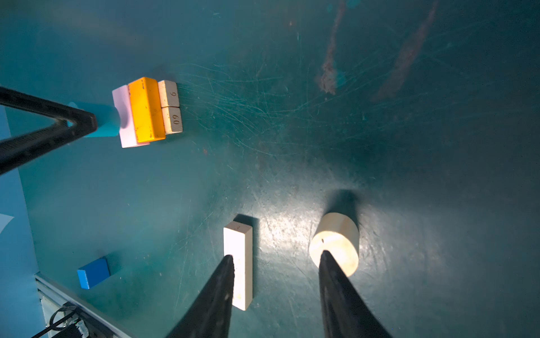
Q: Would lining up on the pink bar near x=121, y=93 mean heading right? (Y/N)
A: N
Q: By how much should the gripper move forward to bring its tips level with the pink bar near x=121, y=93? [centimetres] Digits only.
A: 14.8
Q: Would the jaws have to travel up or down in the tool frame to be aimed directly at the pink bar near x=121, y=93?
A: up
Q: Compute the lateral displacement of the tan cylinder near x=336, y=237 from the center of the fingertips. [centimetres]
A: right by 4.2
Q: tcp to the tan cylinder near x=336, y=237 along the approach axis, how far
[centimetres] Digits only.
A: 2.2
